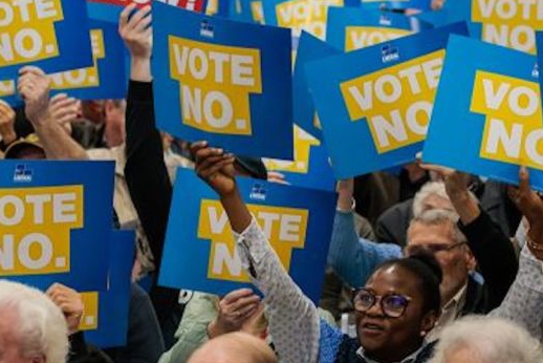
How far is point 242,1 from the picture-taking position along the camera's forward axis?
46.0 ft

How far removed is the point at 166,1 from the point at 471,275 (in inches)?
110

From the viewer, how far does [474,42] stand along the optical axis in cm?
694

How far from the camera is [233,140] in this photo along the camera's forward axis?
7.24 m

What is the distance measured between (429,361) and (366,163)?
7.82 feet

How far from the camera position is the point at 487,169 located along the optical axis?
268 inches

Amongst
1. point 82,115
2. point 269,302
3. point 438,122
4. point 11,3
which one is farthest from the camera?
point 82,115

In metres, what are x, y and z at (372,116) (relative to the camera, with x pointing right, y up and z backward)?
(0.35, 0.22, -7.51)

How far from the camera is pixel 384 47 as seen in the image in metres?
7.55

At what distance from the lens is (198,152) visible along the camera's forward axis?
620 cm

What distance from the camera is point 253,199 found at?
6586mm

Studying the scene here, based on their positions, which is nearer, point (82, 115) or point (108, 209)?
point (108, 209)

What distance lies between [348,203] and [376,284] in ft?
5.13

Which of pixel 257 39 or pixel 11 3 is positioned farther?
pixel 11 3

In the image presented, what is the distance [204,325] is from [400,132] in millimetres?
1270

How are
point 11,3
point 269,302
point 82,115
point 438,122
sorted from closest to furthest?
1. point 269,302
2. point 438,122
3. point 11,3
4. point 82,115

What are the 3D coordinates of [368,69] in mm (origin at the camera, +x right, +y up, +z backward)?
(338, 389, -7556)

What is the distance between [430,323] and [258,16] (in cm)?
776

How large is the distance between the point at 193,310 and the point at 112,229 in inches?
23.3

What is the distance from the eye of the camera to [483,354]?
486cm

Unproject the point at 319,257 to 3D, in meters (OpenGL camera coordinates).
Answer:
(0.14, -0.23, -6.50)

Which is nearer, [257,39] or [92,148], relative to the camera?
[257,39]

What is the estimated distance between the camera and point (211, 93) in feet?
23.8
